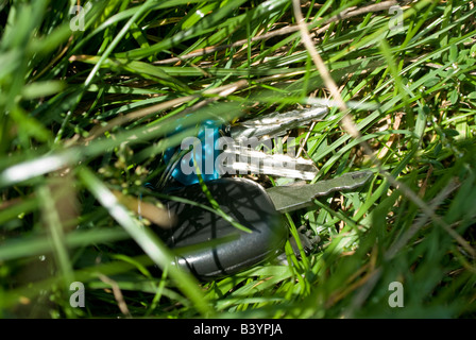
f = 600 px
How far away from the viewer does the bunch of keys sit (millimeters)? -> 217
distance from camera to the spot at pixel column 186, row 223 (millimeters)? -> 213
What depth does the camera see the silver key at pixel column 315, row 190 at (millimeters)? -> 226
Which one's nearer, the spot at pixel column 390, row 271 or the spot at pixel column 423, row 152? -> spot at pixel column 390, row 271
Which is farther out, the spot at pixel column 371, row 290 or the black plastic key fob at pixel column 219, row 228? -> black plastic key fob at pixel column 219, row 228
